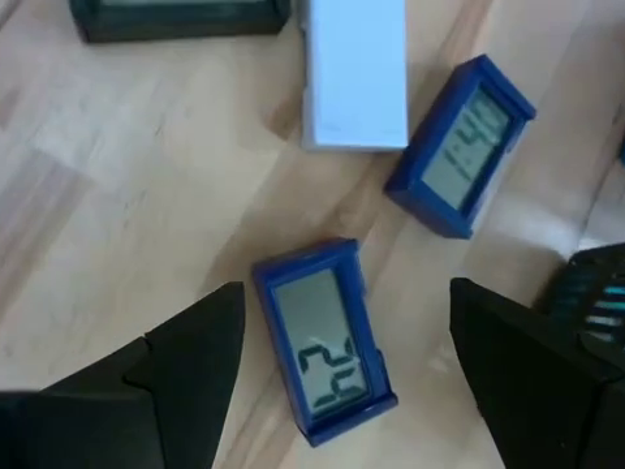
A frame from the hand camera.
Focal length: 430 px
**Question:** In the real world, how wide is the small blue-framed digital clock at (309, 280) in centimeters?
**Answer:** 3.3 cm.

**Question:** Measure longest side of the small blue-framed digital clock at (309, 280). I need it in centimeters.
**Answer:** 6.2 cm.

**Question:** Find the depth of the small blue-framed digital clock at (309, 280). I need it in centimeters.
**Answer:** 14.0 cm.

